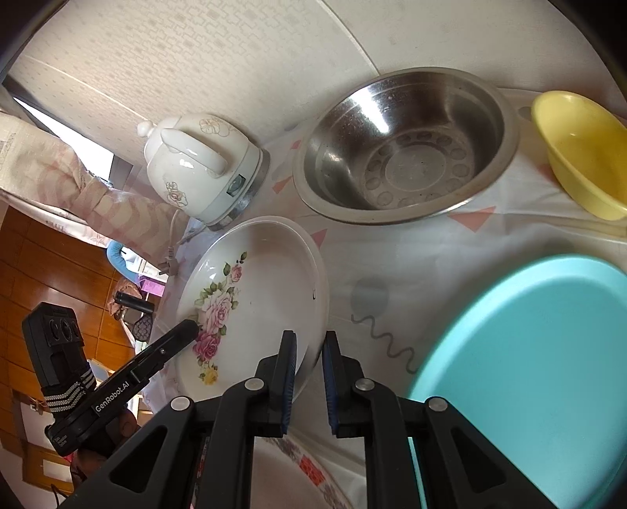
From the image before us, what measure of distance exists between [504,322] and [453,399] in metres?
0.05

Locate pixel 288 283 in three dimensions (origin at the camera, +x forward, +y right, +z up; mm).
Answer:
(162, -14, -7)

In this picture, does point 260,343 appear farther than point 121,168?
No

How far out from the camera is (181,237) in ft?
1.57

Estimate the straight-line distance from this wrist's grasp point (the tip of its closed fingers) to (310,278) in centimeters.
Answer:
3.7

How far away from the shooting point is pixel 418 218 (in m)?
0.10

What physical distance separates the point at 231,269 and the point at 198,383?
3.90 inches

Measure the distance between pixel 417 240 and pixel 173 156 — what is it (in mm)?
284

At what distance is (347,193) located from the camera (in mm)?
189

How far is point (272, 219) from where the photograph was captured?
16.4 centimetres

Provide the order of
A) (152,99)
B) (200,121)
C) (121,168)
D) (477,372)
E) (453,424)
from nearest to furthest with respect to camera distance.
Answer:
(453,424)
(477,372)
(200,121)
(152,99)
(121,168)

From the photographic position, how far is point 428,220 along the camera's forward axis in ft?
0.50

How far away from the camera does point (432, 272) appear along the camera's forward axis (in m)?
0.14

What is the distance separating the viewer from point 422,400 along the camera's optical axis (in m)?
0.11

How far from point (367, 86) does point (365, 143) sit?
0.193 ft

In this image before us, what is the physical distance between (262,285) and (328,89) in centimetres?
26.5

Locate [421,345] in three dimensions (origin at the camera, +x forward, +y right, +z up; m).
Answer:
(0.129, 0.067, -0.043)

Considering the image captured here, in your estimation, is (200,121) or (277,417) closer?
(277,417)

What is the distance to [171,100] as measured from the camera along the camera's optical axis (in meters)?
0.28

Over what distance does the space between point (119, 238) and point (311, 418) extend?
1.910 ft

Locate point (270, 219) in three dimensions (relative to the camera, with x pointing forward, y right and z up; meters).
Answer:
(0.166, -0.027, 0.038)

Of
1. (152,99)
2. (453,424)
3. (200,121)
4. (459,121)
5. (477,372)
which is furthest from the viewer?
(152,99)

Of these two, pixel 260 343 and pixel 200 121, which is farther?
pixel 200 121

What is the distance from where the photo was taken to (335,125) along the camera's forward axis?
19.1cm

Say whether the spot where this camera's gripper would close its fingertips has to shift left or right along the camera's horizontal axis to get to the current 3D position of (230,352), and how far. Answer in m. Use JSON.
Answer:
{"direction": "left", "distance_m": 0.060}

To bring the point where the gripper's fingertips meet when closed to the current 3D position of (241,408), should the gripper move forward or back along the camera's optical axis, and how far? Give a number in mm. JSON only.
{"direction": "back", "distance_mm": 65}

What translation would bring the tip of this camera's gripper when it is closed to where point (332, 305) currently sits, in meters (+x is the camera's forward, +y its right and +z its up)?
(0.048, 0.017, 0.013)
